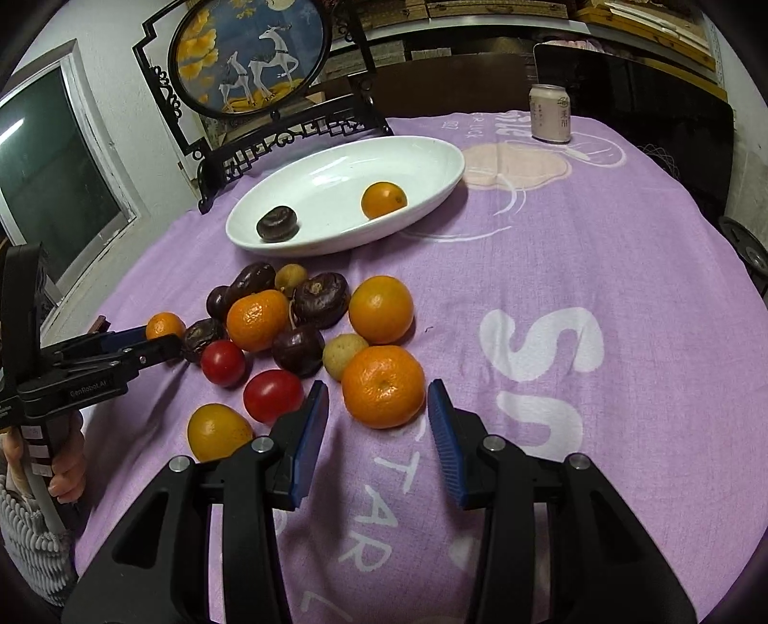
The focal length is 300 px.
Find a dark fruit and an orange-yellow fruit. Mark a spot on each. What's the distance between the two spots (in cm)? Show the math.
Dark fruit: at (297, 349), depth ≈ 15.5 cm
Orange-yellow fruit: at (382, 382), depth ≈ 12.2 cm
Difference in the image plane ≈ 4.7 cm
Depth difference = 15.5 − 12.2 = 3.3 cm
Total distance = √(difference in the image plane² + depth difference²) = √(4.7² + 3.3²) = 5.7 cm
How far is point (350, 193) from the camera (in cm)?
30.8
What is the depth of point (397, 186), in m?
0.217
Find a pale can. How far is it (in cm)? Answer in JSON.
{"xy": [550, 102], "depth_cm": 28.2}
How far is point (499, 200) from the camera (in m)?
0.240
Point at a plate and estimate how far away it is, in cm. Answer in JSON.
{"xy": [324, 185], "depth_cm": 34.4}
